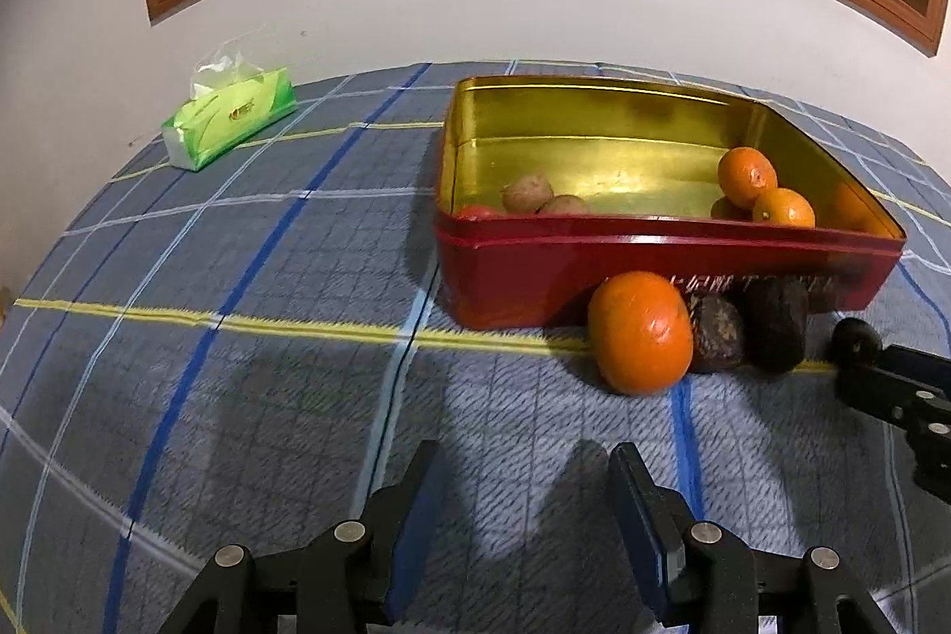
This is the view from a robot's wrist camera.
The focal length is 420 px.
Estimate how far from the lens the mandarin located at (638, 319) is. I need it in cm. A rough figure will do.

12 cm

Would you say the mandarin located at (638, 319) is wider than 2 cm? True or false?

True

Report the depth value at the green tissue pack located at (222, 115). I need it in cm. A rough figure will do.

27 cm

